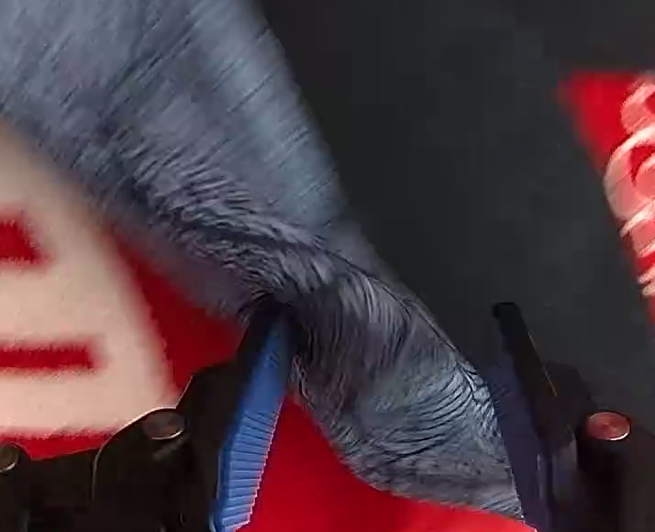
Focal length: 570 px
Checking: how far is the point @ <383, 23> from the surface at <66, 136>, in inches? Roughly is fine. 4
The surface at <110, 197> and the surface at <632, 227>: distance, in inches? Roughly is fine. 9
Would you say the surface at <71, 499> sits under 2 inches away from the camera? No
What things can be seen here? A bluish-grey piece of fabric, a gripper with two fingers, red surfaces with pale markings, and a dark background.
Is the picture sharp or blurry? Rather blurry, with streaky motion blur.
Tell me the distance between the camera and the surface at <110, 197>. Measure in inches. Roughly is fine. 6
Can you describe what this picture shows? A black gripper with ribbed blue finger pads is positioned around a crumpled bluish-grey fabric, above a red surface with pale markings and a dark area.
